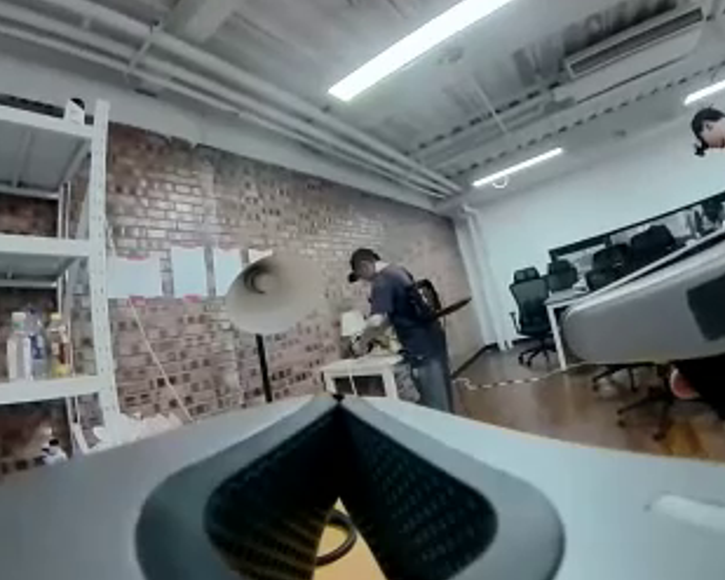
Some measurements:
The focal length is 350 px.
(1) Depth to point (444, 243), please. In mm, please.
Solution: It's 5408 millimetres away.
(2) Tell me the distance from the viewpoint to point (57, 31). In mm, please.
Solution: That's 1010 millimetres.
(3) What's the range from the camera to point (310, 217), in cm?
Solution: Somewhere near 287 centimetres.
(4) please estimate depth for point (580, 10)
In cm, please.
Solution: Close to 183 centimetres.
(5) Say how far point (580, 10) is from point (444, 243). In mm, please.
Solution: They're about 3785 millimetres apart.
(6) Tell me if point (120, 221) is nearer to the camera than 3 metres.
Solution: yes
